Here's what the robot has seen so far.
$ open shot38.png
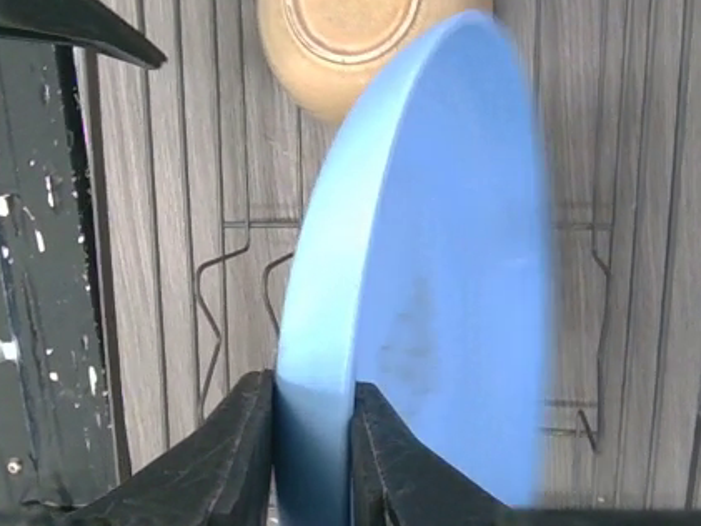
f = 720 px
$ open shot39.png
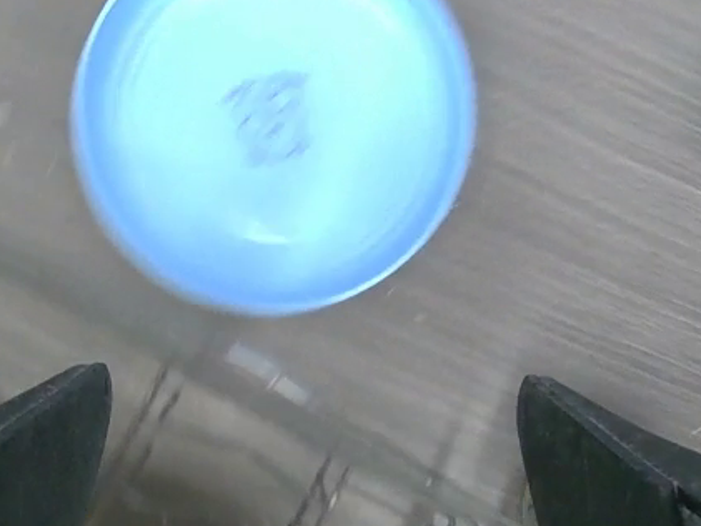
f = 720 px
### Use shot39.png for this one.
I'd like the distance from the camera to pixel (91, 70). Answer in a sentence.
The z-distance from the camera to pixel (91, 70) is 35.9 cm.

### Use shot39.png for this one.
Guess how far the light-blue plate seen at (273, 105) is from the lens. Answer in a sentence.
The photo places the light-blue plate seen at (273, 105) at a depth of 39.2 cm.

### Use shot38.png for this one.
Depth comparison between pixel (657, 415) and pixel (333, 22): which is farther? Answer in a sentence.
Of pixel (657, 415) and pixel (333, 22), the camera is farther from pixel (657, 415).

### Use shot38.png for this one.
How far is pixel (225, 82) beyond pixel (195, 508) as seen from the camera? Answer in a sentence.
Pixel (225, 82) is farther from the camera than pixel (195, 508) by 33.7 cm.

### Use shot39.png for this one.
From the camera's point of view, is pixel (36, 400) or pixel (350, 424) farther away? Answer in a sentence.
Of pixel (350, 424) and pixel (36, 400), the one sitting further away is pixel (350, 424).

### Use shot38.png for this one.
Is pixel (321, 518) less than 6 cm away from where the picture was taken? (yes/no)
no

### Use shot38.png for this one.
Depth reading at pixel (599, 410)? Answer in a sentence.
Looking through the camera, pixel (599, 410) is about 39.8 cm away.

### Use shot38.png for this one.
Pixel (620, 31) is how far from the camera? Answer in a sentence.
The distance between the camera and pixel (620, 31) comes out to 37.1 cm.

